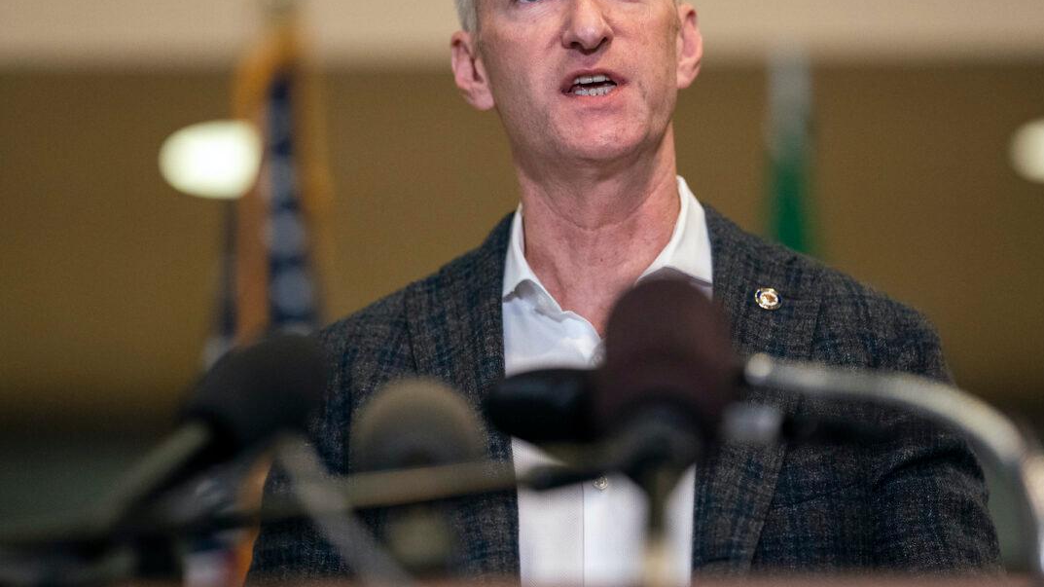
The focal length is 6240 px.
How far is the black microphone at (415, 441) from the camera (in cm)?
364.5
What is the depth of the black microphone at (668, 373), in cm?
317.0
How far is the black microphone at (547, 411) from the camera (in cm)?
357.7
